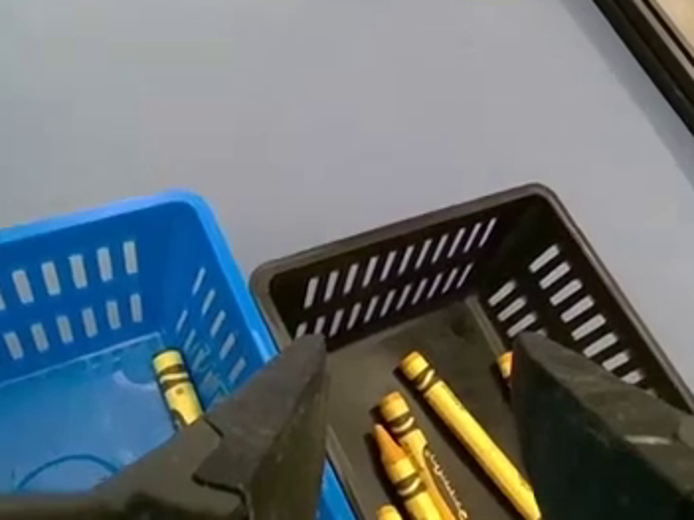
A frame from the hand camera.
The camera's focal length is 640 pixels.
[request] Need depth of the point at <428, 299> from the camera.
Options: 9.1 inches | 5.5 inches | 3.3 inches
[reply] 9.1 inches
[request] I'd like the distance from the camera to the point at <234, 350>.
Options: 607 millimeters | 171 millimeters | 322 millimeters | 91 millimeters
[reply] 171 millimeters
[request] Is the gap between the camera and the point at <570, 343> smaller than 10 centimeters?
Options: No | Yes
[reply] No
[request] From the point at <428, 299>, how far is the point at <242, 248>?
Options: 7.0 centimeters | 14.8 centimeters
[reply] 7.0 centimeters
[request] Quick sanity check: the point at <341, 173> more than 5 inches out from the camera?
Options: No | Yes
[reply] Yes
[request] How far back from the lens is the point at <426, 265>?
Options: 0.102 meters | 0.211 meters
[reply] 0.211 meters
